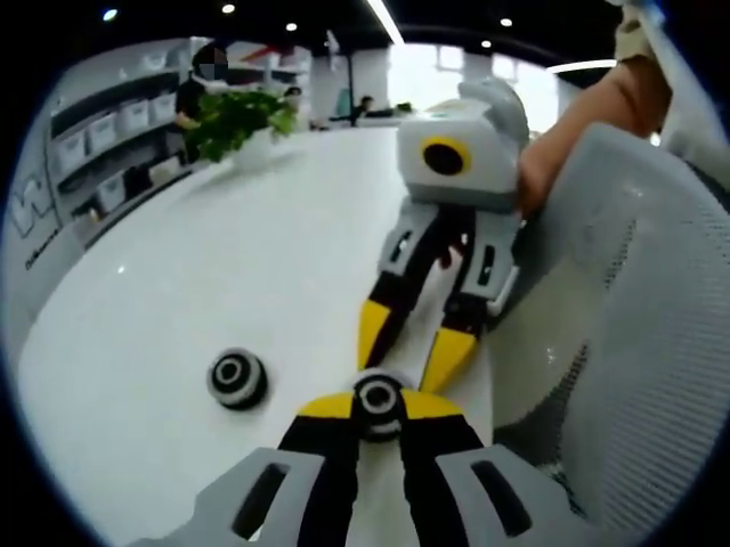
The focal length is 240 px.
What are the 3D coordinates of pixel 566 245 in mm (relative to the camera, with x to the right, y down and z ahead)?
(152, -27, 146)

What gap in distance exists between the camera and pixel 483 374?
0.486 feet

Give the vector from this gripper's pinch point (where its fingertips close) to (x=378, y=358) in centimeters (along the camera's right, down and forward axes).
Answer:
(0.0, -0.6, 4.1)

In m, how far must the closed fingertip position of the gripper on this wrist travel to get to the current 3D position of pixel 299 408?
0.06

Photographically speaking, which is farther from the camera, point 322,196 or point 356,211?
point 322,196

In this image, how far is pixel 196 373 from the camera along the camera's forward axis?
0.15 m

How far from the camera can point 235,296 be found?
214mm

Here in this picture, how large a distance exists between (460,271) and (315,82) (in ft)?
17.91

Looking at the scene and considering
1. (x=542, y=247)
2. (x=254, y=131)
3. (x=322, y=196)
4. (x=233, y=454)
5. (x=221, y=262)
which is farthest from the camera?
(x=254, y=131)

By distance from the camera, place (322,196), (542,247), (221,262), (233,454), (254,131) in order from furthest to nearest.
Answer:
(254,131) > (322,196) > (221,262) > (542,247) > (233,454)

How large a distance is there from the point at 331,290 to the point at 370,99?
470.0cm

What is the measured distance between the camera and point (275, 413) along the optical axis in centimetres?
13.0

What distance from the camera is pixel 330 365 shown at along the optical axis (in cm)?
16.0

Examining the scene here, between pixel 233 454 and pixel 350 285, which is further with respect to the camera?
pixel 350 285

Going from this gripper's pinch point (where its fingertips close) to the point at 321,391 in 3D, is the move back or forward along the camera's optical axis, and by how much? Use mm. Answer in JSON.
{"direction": "forward", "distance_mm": 28}

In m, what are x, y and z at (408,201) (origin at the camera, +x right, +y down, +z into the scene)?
(0.027, -0.060, 0.179)

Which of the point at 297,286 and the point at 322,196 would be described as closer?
the point at 297,286

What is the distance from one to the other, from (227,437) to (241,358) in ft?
0.19

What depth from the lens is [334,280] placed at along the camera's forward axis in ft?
0.75

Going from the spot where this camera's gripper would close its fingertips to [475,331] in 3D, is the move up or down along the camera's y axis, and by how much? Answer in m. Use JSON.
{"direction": "up", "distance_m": 0.030}

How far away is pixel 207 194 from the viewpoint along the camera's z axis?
0.52m

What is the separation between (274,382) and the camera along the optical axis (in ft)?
0.48

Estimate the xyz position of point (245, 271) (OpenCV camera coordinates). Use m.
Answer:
(-0.142, -0.009, 0.244)

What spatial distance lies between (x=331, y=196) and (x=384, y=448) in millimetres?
379

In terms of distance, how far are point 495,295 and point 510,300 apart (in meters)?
0.09

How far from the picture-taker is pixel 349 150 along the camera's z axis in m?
0.74

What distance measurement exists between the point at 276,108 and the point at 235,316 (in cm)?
66.0
